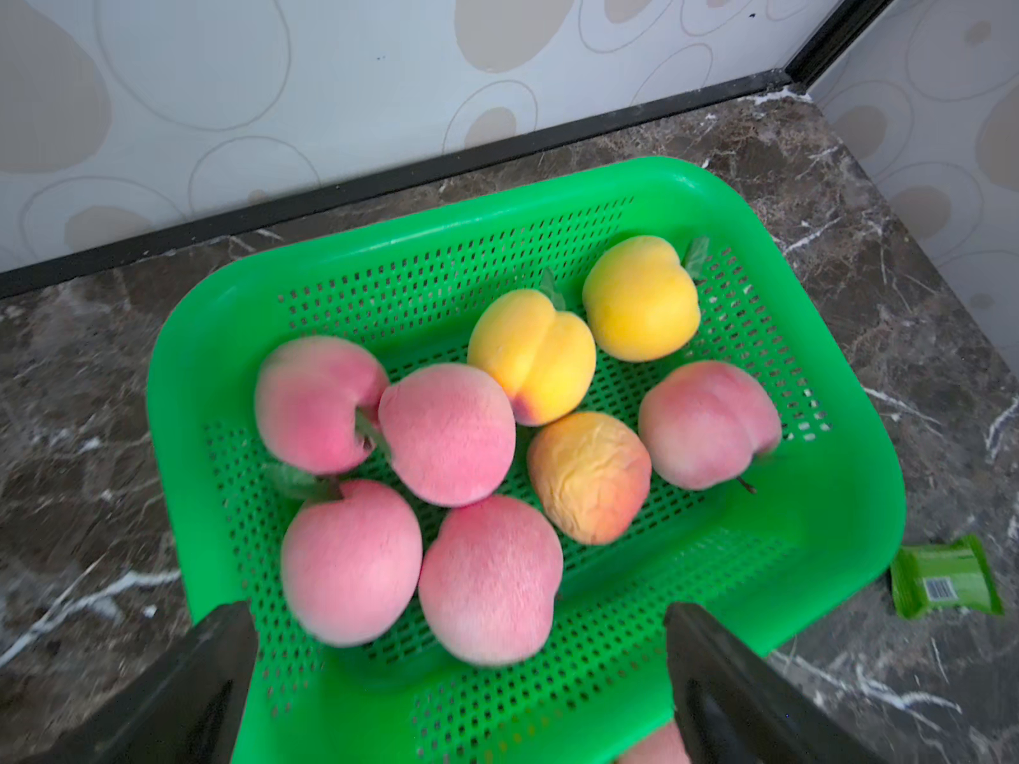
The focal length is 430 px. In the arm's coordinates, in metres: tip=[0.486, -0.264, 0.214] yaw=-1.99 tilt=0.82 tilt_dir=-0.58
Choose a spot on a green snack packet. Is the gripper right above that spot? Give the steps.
Green snack packet: at (939, 577)
Going straight down, the gripper lands at: (413, 577)
Offset right in the image ≈ 0.400 m
Offset up in the image ≈ -0.011 m
Image right, in the arm's axes = (cos(yaw), sin(yaw)) = (cos(-1.99), sin(-1.99)) = (-0.407, -0.913)
Image up, in the arm's axes = (-sin(yaw), cos(yaw)) = (0.913, -0.407)
Move = offset right · image right + offset up · image up = 0.400 · (-0.407, -0.913) + (-0.011) · (0.913, -0.407) = (-0.173, -0.361) m
Goal = tip + move = (0.486, -0.264) + (-0.173, -0.361) = (0.313, -0.625) m
Length of the move = √((-0.173)² + (-0.361)²) = 0.400 m
Lined up (within 0.02 m)? 0.400 ≥ 0.02, so no
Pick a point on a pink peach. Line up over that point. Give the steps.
Pink peach: at (323, 380)
Going straight down, the gripper lands at: (413, 577)
Offset right in the image ≈ -0.052 m
Offset up in the image ≈ 0.094 m
Image right, in the arm's axes = (cos(yaw), sin(yaw)) = (cos(-1.99), sin(-1.99)) = (-0.407, -0.913)
Image up, in the arm's axes = (-sin(yaw), cos(yaw)) = (0.913, -0.407)
Move = offset right · image right + offset up · image up = -0.052 · (-0.407, -0.913) + 0.094 · (0.913, -0.407) = (0.107, 0.009) m
Goal = tip + move = (0.486, -0.264) + (0.107, 0.009) = (0.593, -0.255) m
Length of the move = √(0.107² + 0.009²) = 0.107 m
Lined up before the move (within 0.02 m)? 0.107 ≥ 0.02, so no
